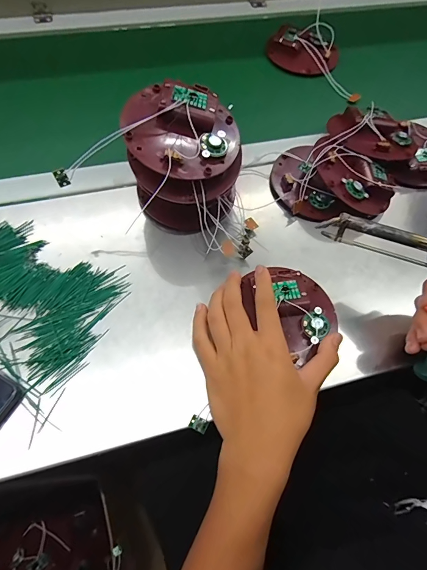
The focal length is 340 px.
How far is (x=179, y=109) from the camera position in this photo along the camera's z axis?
0.345 m

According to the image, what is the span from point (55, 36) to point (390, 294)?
643mm

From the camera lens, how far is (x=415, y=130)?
503mm

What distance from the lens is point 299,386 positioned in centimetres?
30.8

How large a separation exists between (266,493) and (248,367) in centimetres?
9.9

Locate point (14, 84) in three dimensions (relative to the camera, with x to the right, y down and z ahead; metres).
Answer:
(-0.304, -0.307, 0.524)

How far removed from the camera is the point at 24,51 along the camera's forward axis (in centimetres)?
55.6

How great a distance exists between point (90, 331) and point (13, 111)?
1.346 feet

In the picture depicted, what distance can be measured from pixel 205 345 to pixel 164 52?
22.84 inches

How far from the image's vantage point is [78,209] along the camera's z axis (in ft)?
1.368

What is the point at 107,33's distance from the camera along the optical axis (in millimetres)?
582

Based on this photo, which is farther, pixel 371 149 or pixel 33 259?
pixel 371 149

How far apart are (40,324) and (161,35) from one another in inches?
22.22

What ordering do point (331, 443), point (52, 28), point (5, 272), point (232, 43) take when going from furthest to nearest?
1. point (232, 43)
2. point (52, 28)
3. point (331, 443)
4. point (5, 272)

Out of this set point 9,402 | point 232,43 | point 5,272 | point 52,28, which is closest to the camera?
point 9,402

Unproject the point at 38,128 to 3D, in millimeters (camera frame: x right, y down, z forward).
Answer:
(-283, -252, 553)

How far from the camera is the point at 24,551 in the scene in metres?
0.607

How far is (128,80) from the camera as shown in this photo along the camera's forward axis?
0.564 m

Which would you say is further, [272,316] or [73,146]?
[73,146]

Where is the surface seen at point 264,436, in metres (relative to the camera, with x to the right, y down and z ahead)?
(0.043, 0.127, 0.287)

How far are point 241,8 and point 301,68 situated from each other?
19.1 centimetres

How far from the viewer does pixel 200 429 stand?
1.063ft

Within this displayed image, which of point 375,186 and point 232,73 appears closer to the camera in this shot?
point 375,186
